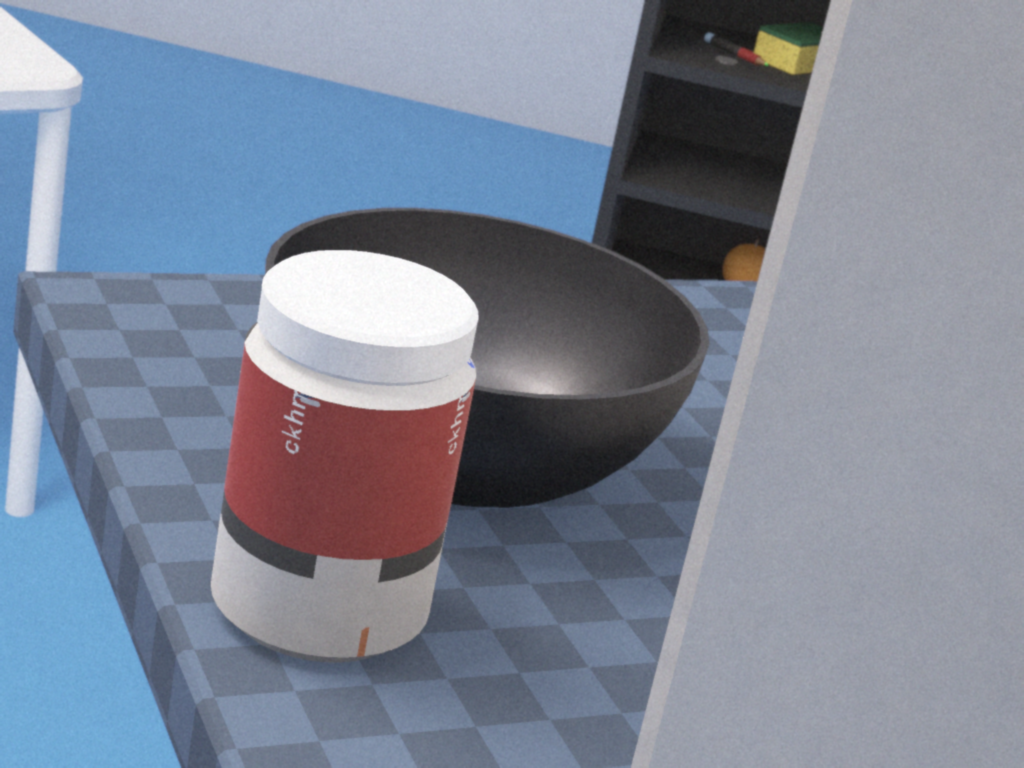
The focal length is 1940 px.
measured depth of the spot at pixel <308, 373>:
0.529 m
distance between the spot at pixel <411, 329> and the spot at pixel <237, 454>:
0.066 m
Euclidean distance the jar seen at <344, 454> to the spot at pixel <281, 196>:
2.391 m
